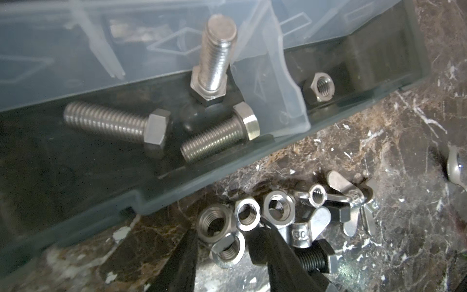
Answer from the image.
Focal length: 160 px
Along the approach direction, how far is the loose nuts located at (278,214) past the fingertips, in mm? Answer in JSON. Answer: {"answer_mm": 25}
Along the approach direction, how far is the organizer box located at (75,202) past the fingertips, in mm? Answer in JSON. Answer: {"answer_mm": 8}
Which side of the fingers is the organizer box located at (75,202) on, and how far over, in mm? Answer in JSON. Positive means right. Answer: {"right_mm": -86}
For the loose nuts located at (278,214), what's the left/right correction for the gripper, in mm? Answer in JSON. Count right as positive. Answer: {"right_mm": 35}
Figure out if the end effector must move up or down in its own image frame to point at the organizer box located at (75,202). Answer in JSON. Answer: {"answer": "up"}
